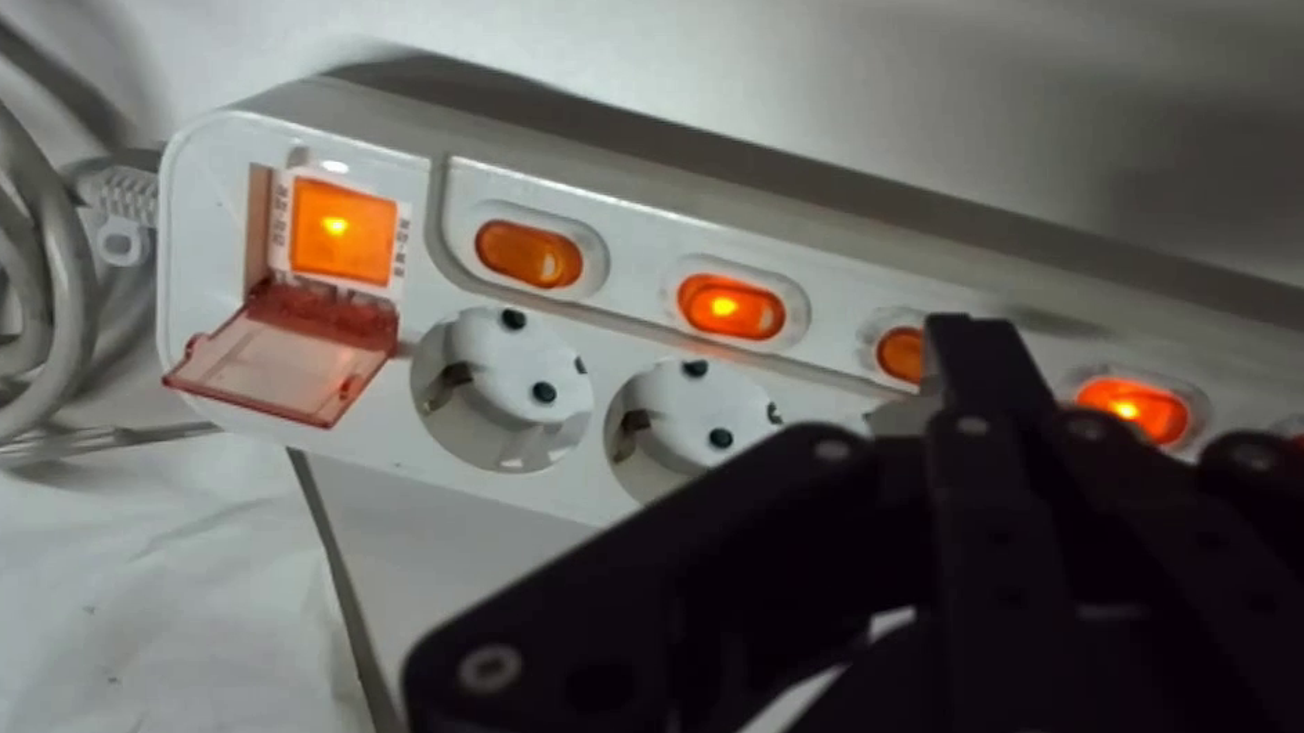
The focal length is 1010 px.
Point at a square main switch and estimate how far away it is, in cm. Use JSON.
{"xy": [342, 230], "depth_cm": 20.9}
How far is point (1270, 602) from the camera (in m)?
0.089
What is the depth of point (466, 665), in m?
0.085
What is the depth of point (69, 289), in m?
0.232
